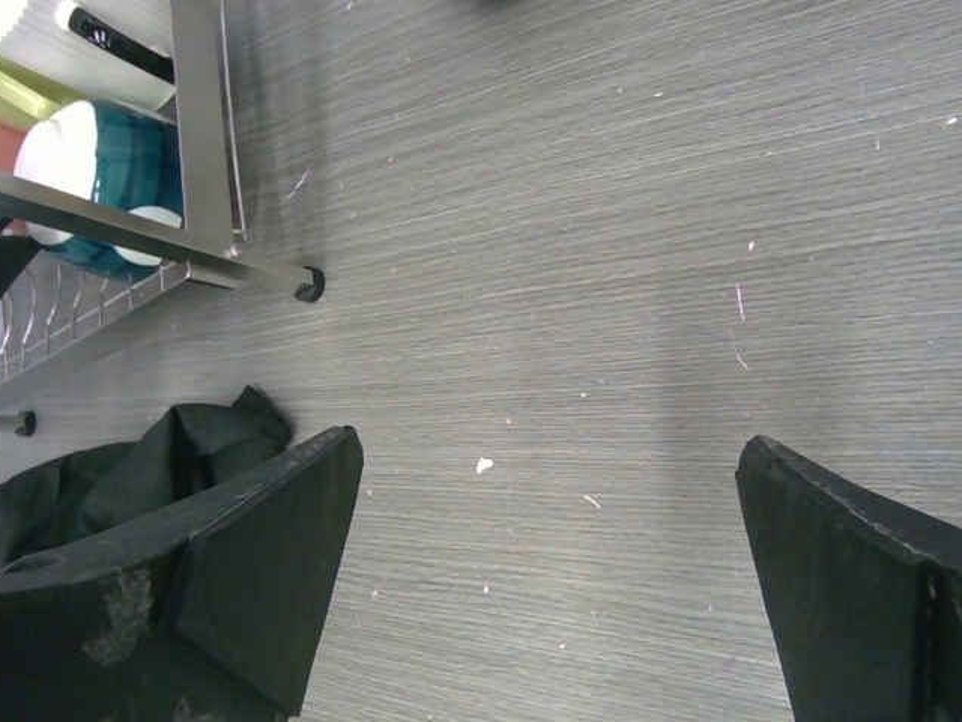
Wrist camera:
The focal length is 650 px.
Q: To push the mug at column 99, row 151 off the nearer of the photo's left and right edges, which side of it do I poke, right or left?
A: right
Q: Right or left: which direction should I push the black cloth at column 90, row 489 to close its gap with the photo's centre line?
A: right
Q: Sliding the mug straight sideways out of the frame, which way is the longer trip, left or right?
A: right
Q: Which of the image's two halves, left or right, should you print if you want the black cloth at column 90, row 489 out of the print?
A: right
